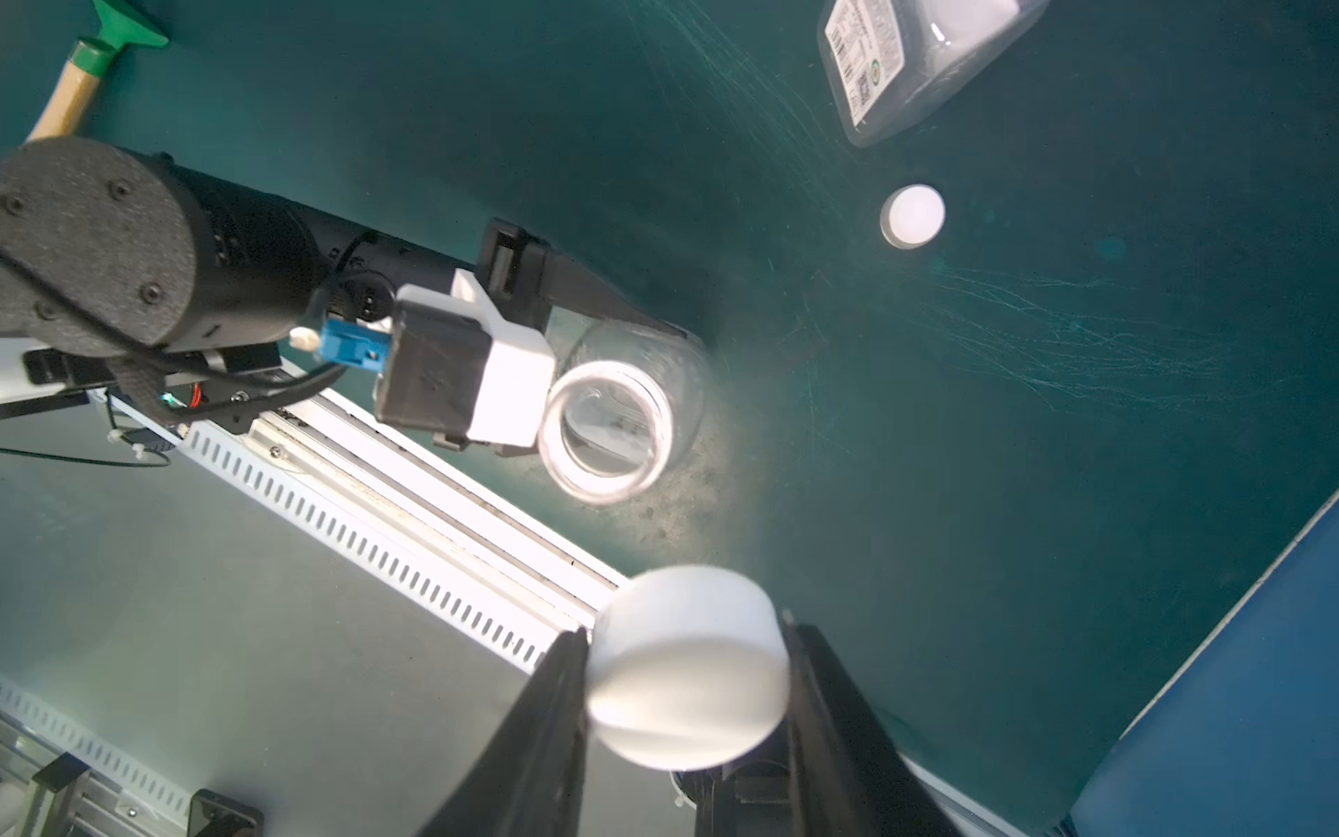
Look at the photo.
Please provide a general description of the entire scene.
A gripper in the foreground holds a white, rounded object above a dark green work surface, while a black robotic arm on the left grips a clear, open-mouthed container. Another transparent container with a label, a small round white item, and a tool with a wooden handle are also visible. Pale metal rails run diagonally along the edge of the surface, and a blue area appears at the lower right.

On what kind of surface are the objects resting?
A scratched dark green work surface

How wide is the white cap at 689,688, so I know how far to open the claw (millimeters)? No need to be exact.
36 mm.

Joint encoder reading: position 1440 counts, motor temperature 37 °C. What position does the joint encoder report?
1440 counts

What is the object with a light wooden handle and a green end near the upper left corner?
A small hand tool resembling a scraper

